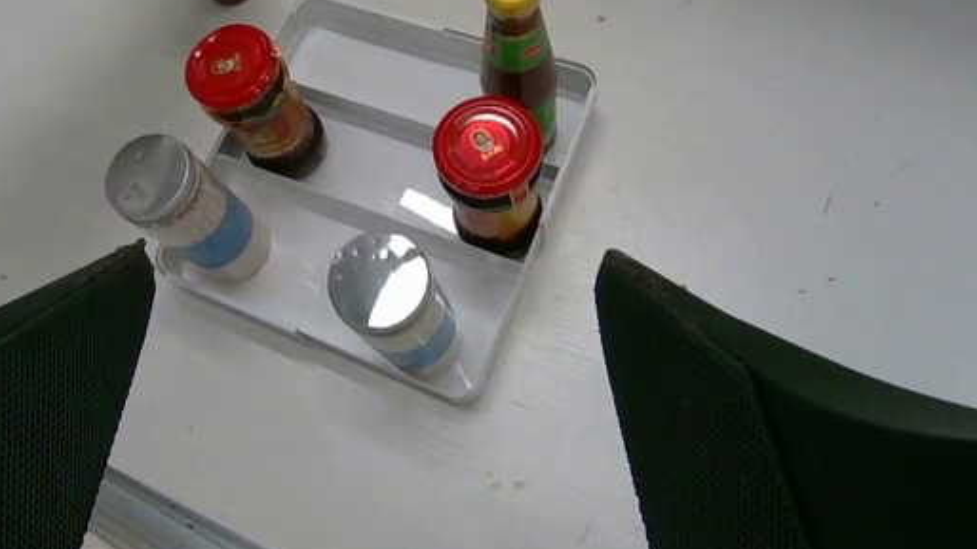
Input: What lateral offset do the fingertips have to make up to be aligned with the sauce bottle at column 519, row 73?
a. right by 7.9 centimetres
b. left by 7.9 centimetres
Output: a. right by 7.9 centimetres
Input: Determine the left-right offset of the red-lidded jar at column 489, row 139 from the fingertips.
a. left by 5.6 centimetres
b. right by 5.6 centimetres
Output: b. right by 5.6 centimetres
Input: How much further along its pointing direction must the tool tip go to reach the level of the red-lidded jar at column 489, row 139?
a. 21.9 centimetres
b. 95.1 centimetres
c. 10.5 centimetres
d. 45.6 centimetres
Output: a. 21.9 centimetres
Input: How far does the TCP still need to travel forward to reach the level of the sauce bottle at column 519, row 73?
a. 43.4 centimetres
b. 27.2 centimetres
Output: b. 27.2 centimetres
